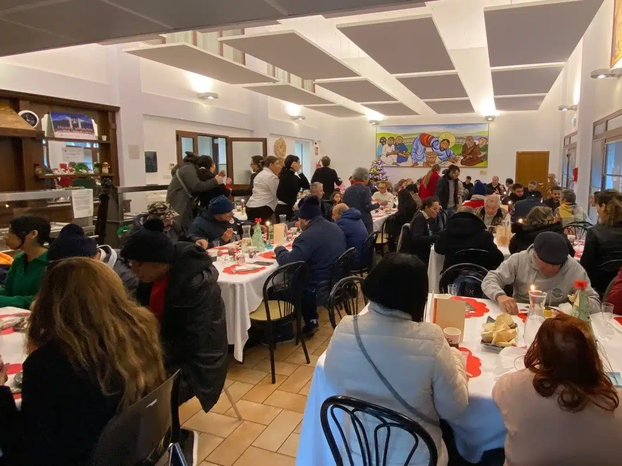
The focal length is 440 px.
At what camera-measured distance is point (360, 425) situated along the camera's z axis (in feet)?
4.78

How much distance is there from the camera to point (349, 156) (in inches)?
599

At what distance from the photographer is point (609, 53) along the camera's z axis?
643cm

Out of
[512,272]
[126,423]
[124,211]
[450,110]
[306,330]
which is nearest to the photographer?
[126,423]

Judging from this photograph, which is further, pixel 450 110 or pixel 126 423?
pixel 450 110

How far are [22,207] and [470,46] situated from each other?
9.07m

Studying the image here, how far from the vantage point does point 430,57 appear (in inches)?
252

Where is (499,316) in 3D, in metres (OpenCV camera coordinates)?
(0.93, 0.41, 2.18)

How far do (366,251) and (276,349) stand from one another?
158 cm

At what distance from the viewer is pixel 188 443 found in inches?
97.3

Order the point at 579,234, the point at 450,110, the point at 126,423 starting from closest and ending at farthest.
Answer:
the point at 126,423
the point at 579,234
the point at 450,110

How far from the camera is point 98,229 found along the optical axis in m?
5.85

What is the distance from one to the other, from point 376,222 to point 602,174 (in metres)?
3.54

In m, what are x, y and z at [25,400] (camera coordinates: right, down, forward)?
(-0.84, 0.49, 1.31)

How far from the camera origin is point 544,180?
13.3 metres

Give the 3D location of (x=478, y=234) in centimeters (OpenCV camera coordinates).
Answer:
(137, 1, 362)

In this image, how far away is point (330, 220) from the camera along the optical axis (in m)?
6.46

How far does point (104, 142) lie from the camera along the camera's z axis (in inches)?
278

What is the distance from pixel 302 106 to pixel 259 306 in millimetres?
9971

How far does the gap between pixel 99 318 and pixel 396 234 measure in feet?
17.2

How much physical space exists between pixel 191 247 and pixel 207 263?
0.38ft

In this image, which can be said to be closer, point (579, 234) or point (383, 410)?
point (383, 410)

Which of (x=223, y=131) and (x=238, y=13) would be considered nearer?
(x=238, y=13)
